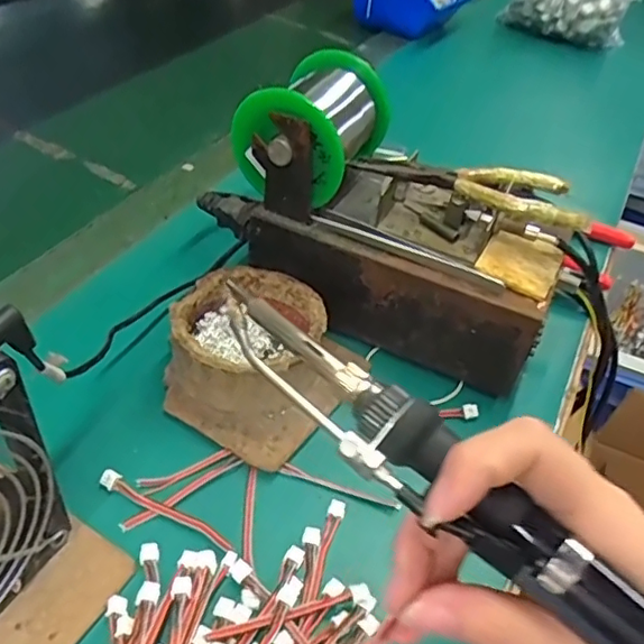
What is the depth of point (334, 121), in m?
0.342
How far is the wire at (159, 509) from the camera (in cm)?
30.0
